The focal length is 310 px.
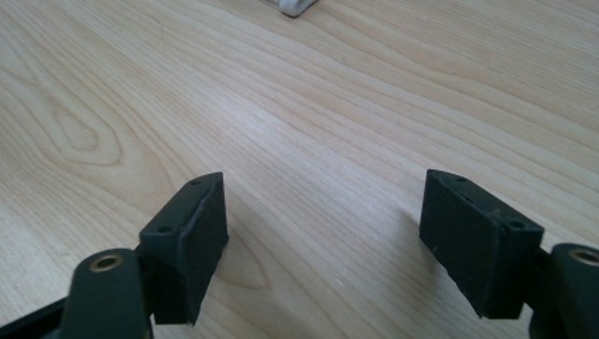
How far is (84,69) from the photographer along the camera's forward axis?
14.7cm

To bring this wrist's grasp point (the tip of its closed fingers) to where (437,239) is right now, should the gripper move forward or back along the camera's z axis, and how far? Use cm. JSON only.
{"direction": "back", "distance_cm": 2.9}

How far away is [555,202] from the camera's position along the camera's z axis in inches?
4.43

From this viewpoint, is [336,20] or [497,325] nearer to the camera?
[497,325]

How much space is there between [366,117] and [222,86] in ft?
0.219

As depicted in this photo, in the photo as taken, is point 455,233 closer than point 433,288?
Yes

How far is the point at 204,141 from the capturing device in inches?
4.96

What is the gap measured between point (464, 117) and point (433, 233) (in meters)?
0.069

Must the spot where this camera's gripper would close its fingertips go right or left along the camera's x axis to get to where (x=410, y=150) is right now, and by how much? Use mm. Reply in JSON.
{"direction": "right", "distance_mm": 36}

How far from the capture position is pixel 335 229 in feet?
0.353

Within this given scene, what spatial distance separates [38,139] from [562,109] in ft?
0.737

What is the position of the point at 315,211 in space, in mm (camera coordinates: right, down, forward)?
(6, 15, 111)

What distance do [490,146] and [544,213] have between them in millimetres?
31

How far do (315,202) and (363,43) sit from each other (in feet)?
0.301

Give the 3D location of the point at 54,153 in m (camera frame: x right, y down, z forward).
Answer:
(-0.099, -0.007, 0.124)

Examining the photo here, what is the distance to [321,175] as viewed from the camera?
11.8cm

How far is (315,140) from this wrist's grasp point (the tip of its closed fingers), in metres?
0.023

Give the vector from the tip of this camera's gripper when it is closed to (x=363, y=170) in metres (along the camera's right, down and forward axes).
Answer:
(0.016, -0.006, 0.007)

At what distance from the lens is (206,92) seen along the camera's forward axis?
13.9cm

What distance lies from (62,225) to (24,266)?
1.6 cm

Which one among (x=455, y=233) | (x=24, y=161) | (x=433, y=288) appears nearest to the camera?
(x=455, y=233)

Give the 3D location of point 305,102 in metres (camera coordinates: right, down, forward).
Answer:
(0.003, -0.030, 0.136)

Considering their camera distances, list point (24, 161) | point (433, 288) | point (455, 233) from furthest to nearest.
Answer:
point (24, 161)
point (433, 288)
point (455, 233)

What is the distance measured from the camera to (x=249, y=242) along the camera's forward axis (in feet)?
0.346

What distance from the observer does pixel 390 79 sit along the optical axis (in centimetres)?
14.3

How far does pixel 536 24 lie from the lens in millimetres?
163
